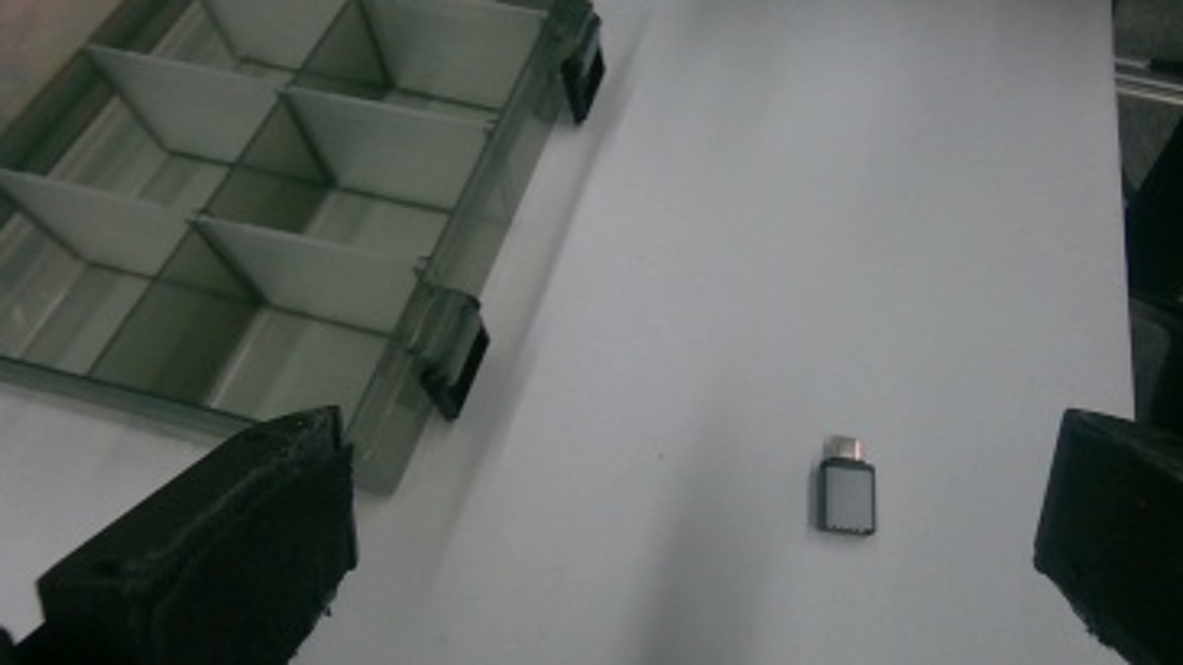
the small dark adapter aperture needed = 15 millimetres
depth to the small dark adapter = 188 millimetres
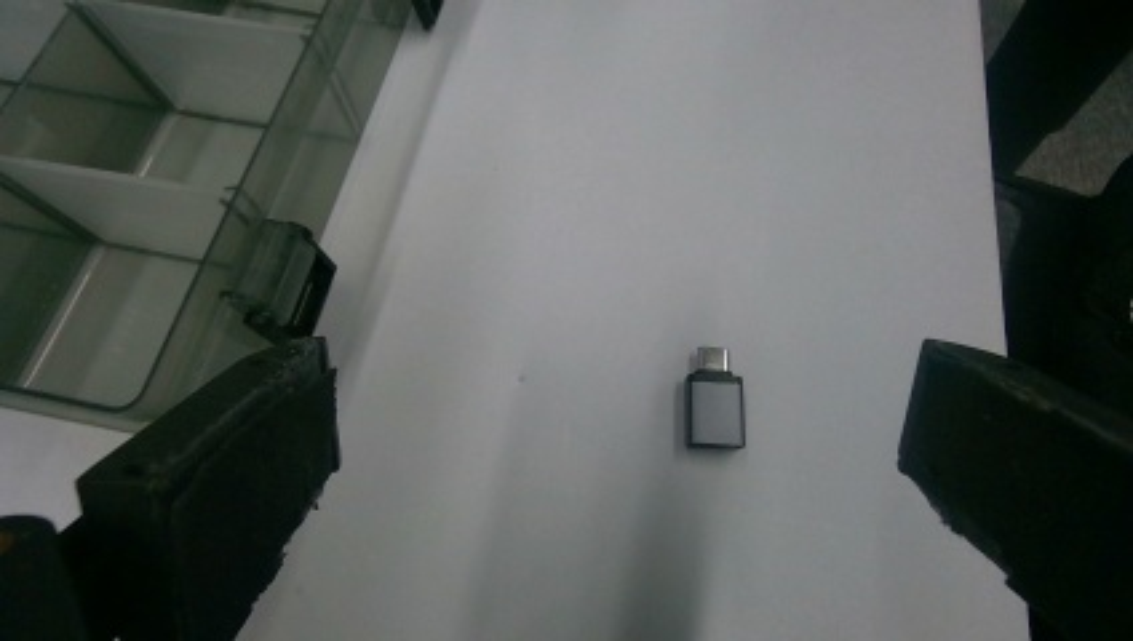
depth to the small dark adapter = 146 millimetres
